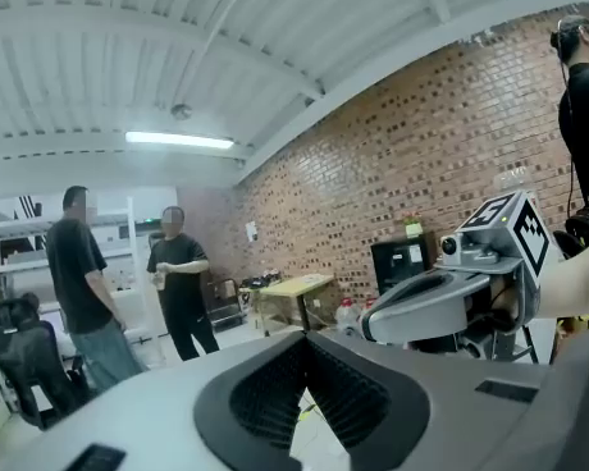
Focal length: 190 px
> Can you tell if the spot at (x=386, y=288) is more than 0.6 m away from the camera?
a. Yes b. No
a
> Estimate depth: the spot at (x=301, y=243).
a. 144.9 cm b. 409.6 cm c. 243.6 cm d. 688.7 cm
c
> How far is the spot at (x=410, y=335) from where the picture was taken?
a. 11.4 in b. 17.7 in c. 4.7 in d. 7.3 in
c
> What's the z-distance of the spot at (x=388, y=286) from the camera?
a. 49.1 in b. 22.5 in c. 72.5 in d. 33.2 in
a
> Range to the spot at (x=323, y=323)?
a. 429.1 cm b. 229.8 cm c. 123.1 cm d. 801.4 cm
b
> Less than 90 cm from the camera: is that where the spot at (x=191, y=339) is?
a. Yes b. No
b
